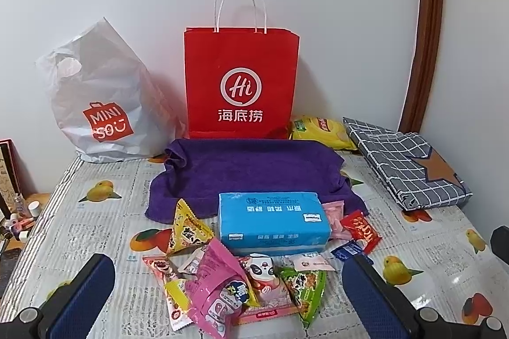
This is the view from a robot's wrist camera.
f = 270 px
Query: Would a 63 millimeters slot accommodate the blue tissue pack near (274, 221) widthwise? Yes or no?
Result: No.
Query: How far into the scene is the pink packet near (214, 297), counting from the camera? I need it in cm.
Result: Around 26.9 centimeters.
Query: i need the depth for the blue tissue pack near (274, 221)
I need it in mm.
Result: Around 365 millimeters.
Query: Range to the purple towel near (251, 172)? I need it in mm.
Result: Around 556 millimeters.
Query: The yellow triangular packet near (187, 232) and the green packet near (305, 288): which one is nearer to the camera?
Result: The green packet.
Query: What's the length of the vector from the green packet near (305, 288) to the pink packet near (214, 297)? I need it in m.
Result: Around 0.107 meters.
